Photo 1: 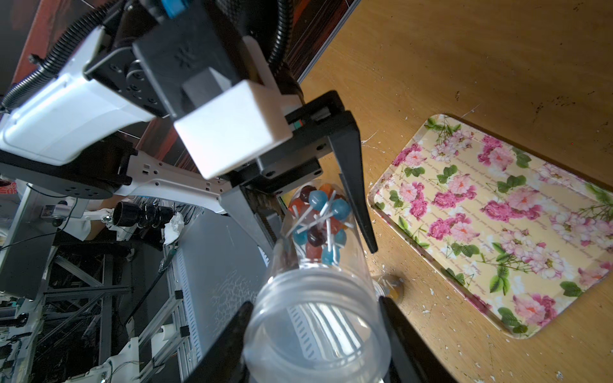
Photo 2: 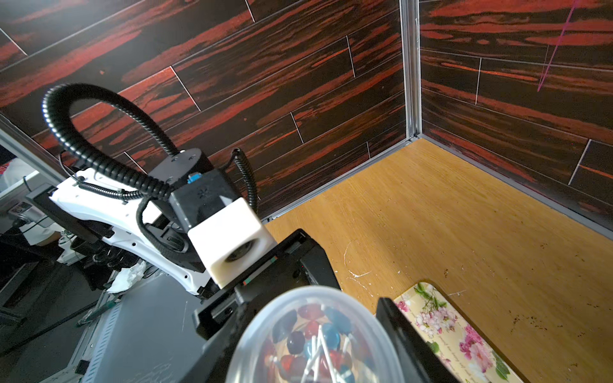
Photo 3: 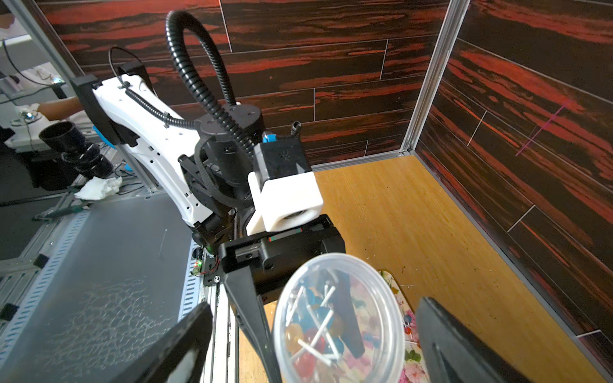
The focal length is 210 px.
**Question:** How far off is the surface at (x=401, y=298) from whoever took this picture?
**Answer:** Looks like 507 mm.

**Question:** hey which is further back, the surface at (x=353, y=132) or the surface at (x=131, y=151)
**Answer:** The surface at (x=353, y=132).

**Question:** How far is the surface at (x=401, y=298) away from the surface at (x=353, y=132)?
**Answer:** Looks like 553 mm.

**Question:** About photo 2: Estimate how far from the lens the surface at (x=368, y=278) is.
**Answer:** About 498 mm.

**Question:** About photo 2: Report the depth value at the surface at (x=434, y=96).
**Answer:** Depth: 674 mm.

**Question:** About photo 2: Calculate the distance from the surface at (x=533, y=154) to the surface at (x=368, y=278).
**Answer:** It's about 450 mm.

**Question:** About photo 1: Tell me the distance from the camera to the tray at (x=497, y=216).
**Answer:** Around 328 mm.

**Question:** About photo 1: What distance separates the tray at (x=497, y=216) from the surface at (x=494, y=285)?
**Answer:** Roughly 96 mm in a straight line.

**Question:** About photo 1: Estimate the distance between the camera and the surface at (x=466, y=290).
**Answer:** Approximately 326 mm.

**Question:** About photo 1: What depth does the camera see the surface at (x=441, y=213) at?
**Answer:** The camera is 371 mm from the surface at (x=441, y=213).

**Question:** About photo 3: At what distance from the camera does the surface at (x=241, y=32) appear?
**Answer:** Maybe 547 mm.

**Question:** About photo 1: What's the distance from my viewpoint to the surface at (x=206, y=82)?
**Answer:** That's 64 mm.

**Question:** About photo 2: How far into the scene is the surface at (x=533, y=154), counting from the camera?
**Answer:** The camera is 477 mm from the surface at (x=533, y=154).

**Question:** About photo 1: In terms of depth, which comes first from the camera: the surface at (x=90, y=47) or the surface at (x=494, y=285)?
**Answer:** the surface at (x=90, y=47)

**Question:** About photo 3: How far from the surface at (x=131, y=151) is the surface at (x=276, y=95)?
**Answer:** Straight line: 419 mm.

